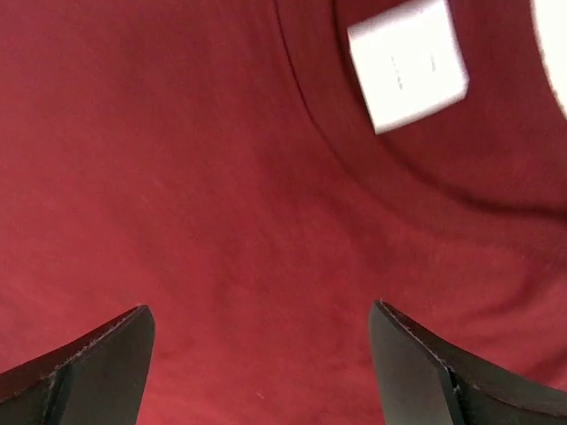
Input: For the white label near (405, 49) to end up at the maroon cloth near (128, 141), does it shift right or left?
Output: Left
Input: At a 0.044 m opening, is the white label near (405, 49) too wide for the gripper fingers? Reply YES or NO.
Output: NO
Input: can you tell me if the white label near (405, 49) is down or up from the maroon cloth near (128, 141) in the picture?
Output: Up
